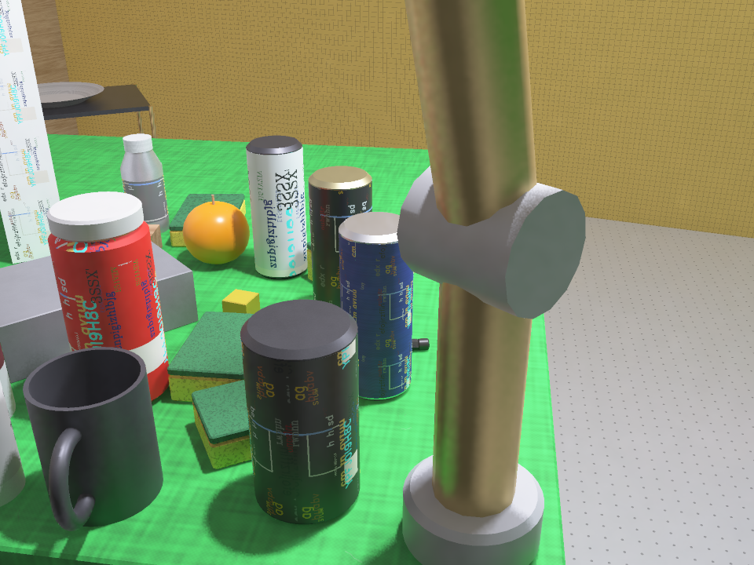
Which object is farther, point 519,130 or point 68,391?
point 68,391

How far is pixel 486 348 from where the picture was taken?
1.210 ft

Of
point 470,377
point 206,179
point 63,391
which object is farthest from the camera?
point 206,179

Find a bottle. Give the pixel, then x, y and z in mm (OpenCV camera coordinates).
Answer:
[145,179], at (-253, -113, 838)

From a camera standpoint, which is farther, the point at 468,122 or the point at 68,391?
the point at 68,391

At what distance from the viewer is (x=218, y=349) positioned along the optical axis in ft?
1.917

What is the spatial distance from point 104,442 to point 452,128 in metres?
0.271

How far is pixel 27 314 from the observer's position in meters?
0.592

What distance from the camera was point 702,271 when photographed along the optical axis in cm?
294.1

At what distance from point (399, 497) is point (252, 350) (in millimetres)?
144

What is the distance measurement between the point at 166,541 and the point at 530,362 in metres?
0.314

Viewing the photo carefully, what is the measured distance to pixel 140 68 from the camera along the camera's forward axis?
13.165 feet

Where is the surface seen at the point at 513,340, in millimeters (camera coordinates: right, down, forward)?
(66, 28, 370)

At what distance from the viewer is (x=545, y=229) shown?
338 mm

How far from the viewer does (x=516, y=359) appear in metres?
0.377

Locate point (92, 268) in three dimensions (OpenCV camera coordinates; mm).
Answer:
(-188, -9, 505)

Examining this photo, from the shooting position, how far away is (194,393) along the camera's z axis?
21.08 inches

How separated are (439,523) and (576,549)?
54.83 inches
